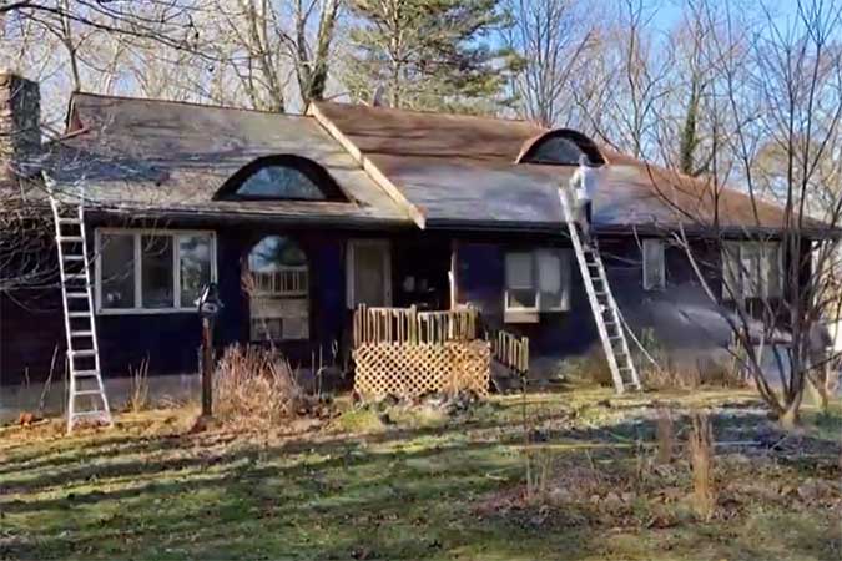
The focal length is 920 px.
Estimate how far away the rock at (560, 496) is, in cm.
609.2
